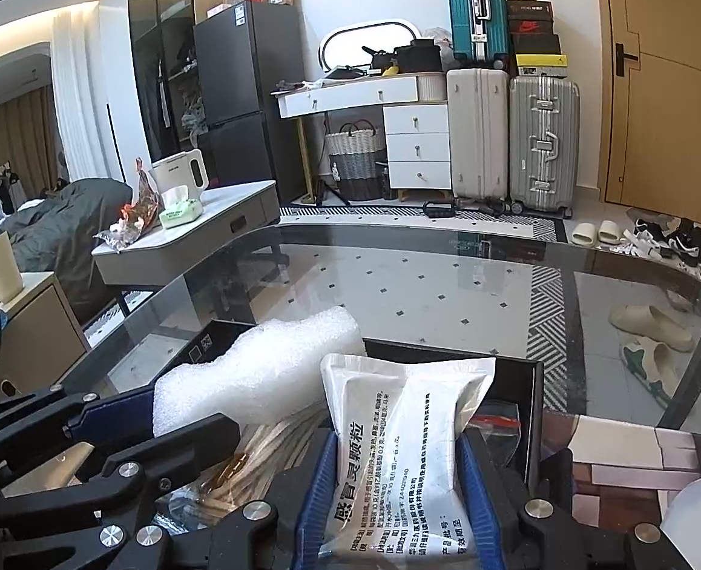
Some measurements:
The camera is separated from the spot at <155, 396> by 13.5 cm.
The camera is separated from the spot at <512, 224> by 165.2 cm.
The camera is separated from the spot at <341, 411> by 12.5 cm.
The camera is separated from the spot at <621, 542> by 5.1 cm.
